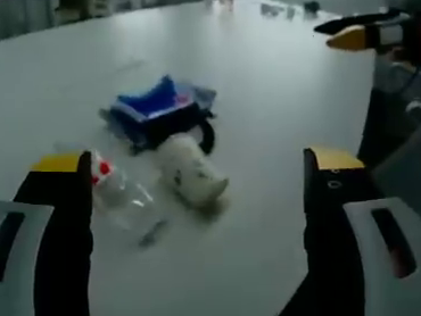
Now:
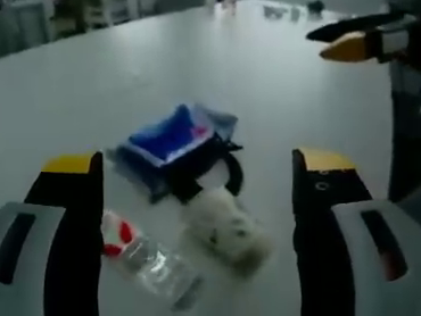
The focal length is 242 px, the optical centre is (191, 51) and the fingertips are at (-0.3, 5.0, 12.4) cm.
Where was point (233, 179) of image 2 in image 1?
[206, 140]
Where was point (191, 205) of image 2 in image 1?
[161, 149]
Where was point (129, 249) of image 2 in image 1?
[106, 180]
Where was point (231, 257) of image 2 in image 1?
[194, 199]
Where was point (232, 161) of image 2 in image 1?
[207, 127]
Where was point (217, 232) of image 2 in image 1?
[181, 173]
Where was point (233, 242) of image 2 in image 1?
[194, 183]
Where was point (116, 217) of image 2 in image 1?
[100, 155]
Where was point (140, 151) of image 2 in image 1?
[126, 108]
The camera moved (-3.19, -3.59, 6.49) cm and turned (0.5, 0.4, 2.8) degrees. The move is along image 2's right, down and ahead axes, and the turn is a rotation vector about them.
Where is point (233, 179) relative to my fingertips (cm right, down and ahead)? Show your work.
Match in image 1: (206, 140)
Lens distortion: too large to triangulate
Depth by eye ≈ 30.9 cm
Right of the camera ≈ 6.0 cm
Down from the camera ≈ 18.3 cm
From the fingertips = (right, down, depth) - fingertips = (6.0, 18.3, 30.9) - (-0.3, 5.0, 12.4) = (6.3, 13.3, 18.5) cm
Between the fingers? no
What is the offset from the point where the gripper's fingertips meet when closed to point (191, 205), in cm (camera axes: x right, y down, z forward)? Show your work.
Match in image 1: (161, 149)
Lens distortion: too large to triangulate
Depth by eye ≈ 21.5 cm
Right of the camera ≈ 0.0 cm
Down from the camera ≈ 16.0 cm
From the fingertips = (right, down, depth) - fingertips = (0.0, 16.0, 21.5) - (-0.3, 5.0, 12.4) = (0.3, 11.0, 9.1) cm
Between the fingers? no
